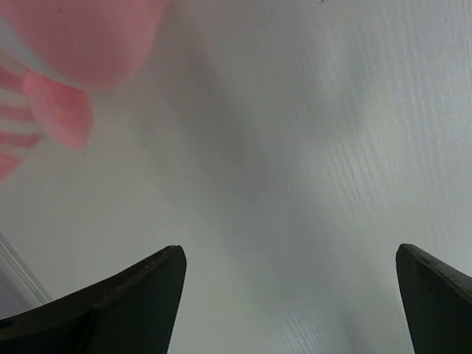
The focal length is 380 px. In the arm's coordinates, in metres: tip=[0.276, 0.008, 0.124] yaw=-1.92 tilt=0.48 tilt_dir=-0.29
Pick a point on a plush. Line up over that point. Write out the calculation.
Plush: at (83, 27)
Going straight down, the gripper lands at: (296, 170)
Offset right in the image: about -0.081 m
Offset up in the image: about 0.083 m
Image right, in the arm's axes = (cos(yaw), sin(yaw)) = (cos(-1.92), sin(-1.92)) = (-0.342, -0.940)
Image up, in the arm's axes = (-sin(yaw), cos(yaw)) = (0.940, -0.342)
Move = offset right * image right + offset up * image up = -0.081 * (-0.342, -0.940) + 0.083 * (0.940, -0.342) = (0.106, 0.048) m
Goal = tip + move = (0.276, 0.008) + (0.106, 0.048) = (0.382, 0.056) m
Distance to move = sqrt(0.106^2 + 0.048^2) = 0.116 m
Lined up before moving (within 0.02 m)? 0.116 >= 0.02, so no
